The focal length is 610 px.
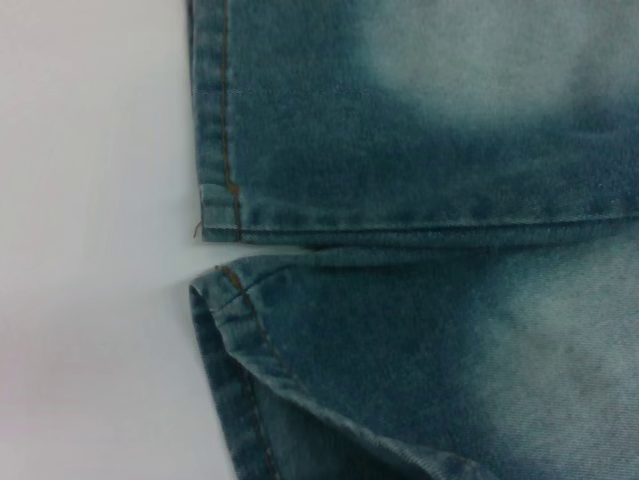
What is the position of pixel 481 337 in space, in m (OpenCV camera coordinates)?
(0.070, 0.039, 0.253)

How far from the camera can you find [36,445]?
253 millimetres

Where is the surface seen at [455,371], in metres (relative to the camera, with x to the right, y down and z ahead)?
(0.058, 0.052, 0.248)

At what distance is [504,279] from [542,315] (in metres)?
0.02

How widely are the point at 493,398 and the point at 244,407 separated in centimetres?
10.1

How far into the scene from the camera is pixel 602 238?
0.26m

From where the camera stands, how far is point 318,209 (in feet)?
0.89

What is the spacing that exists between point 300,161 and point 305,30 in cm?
7.1

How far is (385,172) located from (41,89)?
176 millimetres

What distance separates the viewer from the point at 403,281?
26.5cm

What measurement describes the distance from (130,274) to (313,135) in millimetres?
105

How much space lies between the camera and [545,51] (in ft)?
0.95

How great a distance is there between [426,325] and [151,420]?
121 millimetres

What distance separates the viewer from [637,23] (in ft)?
0.96

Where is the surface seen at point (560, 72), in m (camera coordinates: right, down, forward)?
(0.116, -0.080, 0.287)

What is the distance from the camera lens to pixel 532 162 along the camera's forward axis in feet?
0.88

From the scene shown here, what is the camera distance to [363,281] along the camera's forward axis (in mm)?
265

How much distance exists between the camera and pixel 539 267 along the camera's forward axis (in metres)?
0.26
